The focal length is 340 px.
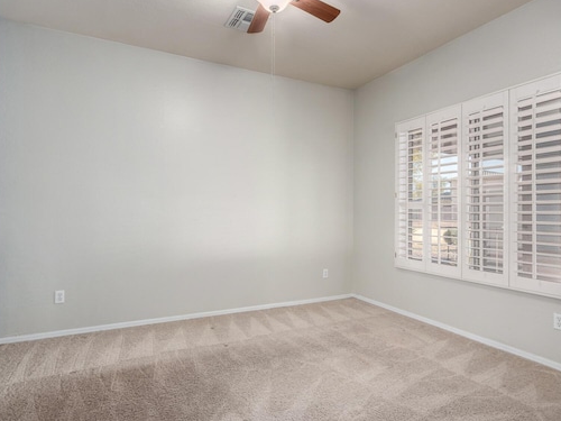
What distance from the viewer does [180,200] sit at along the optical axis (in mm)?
3596

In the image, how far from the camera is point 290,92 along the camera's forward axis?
4240 millimetres

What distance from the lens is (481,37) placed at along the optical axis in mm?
3039

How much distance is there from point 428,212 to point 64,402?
11.2 ft

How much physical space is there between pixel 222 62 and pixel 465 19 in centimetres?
238

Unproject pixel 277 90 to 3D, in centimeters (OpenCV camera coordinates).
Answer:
(-4, -148, 416)

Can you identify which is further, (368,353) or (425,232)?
(425,232)

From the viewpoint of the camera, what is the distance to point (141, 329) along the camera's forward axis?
3.30 m

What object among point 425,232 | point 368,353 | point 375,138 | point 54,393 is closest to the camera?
point 54,393

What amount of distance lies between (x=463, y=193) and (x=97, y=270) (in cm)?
353

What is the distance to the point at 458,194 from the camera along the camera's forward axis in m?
3.21

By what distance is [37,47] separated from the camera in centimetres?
299

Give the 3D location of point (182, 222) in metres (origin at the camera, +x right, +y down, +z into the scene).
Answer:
(-1.05, 0.13, 3.61)

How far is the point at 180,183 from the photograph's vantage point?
3596 millimetres

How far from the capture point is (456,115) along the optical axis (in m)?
3.24

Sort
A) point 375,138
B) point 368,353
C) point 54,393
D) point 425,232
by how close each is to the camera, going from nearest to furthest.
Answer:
point 54,393 < point 368,353 < point 425,232 < point 375,138

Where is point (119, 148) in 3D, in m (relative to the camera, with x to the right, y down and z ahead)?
(-1.59, -0.61, 3.31)

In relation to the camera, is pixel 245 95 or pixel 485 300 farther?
pixel 245 95

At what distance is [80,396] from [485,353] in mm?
3018

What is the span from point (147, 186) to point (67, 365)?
5.54 ft

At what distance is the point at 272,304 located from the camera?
4109 millimetres

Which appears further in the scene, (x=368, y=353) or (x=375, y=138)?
(x=375, y=138)

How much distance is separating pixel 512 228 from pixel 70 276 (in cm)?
387
